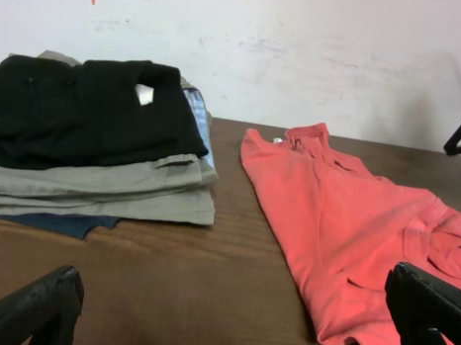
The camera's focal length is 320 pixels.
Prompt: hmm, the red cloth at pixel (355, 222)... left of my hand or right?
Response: right

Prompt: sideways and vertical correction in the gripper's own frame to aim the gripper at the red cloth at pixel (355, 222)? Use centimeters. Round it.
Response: right by 15, down by 16

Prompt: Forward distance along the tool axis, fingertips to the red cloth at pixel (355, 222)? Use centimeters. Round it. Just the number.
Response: 25

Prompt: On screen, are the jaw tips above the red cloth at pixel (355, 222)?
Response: no

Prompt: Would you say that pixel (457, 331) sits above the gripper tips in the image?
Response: no

